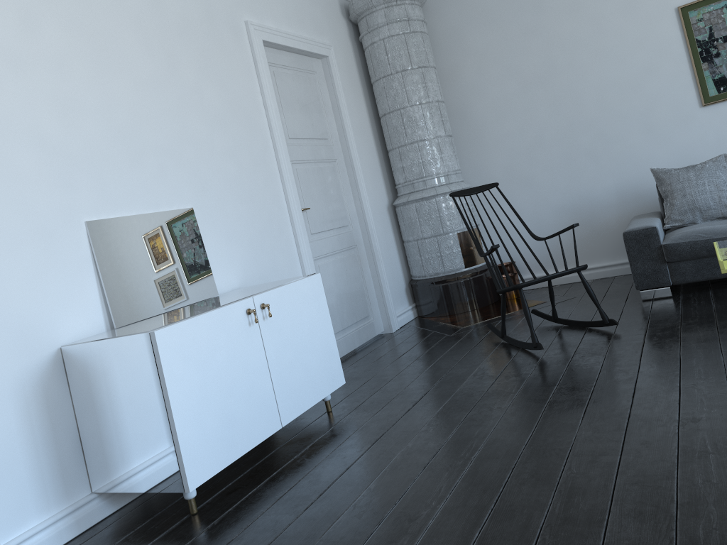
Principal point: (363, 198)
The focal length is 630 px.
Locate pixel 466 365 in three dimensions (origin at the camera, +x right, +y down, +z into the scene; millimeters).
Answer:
(593, 971, 3616)

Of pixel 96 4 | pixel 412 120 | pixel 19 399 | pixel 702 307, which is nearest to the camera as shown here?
pixel 19 399

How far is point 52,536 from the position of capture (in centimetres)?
238

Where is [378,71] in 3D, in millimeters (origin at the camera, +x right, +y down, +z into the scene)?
(135, -1120, 5523)

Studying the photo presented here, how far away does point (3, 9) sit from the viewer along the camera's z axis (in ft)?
8.91

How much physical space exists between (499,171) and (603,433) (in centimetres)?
363

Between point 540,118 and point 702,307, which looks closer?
point 702,307

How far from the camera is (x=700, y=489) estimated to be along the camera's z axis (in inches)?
69.6

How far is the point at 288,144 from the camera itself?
14.9 feet

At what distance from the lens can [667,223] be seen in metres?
4.49

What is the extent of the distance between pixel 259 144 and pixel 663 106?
10.7ft

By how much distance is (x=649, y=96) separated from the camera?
201 inches

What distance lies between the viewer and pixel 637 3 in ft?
16.7

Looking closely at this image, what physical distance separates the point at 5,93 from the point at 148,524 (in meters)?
1.85

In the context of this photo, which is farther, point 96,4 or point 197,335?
point 96,4

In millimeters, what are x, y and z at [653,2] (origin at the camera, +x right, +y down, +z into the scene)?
(2336, -1576, 5035)

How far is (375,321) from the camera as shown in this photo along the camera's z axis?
508 centimetres

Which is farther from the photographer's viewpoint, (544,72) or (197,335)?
(544,72)

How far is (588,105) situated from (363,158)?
1.97 meters

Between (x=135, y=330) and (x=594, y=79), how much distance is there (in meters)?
4.48

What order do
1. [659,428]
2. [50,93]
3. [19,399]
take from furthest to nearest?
[50,93] → [19,399] → [659,428]

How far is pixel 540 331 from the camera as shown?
4005 mm

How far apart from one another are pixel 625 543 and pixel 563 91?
434cm
